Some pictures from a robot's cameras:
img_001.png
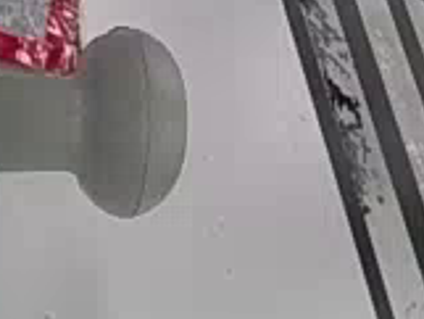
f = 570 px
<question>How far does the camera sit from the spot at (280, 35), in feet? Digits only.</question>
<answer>2.1</answer>
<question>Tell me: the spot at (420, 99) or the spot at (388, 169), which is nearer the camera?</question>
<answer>spot at (388, 169)</answer>
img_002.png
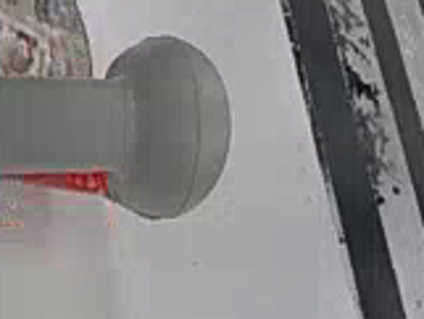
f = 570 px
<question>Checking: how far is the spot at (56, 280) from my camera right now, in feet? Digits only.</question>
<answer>1.1</answer>
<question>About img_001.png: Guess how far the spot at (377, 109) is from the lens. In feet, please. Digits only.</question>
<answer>9.7</answer>
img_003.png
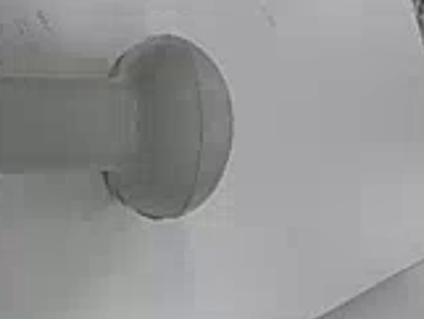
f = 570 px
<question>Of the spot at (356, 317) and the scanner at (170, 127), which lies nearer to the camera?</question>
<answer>scanner at (170, 127)</answer>
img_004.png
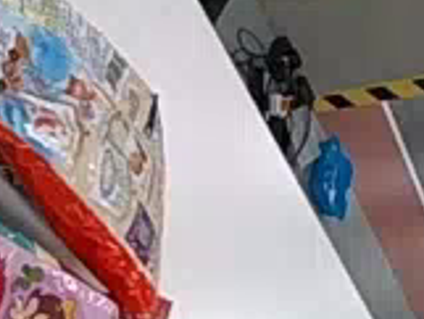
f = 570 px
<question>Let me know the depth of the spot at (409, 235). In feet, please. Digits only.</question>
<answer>12.0</answer>
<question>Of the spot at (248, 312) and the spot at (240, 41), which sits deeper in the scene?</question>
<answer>spot at (240, 41)</answer>
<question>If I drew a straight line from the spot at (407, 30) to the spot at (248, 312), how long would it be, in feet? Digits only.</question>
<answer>6.1</answer>
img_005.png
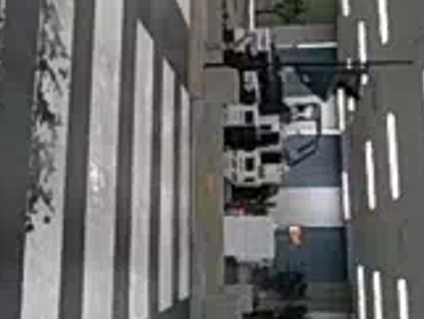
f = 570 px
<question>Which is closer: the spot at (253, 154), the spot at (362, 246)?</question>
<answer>spot at (253, 154)</answer>
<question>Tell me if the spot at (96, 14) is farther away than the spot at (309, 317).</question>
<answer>No</answer>
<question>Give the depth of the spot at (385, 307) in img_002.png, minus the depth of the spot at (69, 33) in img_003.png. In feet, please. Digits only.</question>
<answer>6.5</answer>
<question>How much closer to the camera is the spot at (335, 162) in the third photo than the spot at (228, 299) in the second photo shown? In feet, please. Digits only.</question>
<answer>0.2</answer>
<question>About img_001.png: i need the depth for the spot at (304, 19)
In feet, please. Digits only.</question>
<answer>8.6</answer>
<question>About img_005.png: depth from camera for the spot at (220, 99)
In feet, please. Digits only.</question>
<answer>22.8</answer>
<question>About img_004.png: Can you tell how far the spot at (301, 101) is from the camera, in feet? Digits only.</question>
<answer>7.7</answer>
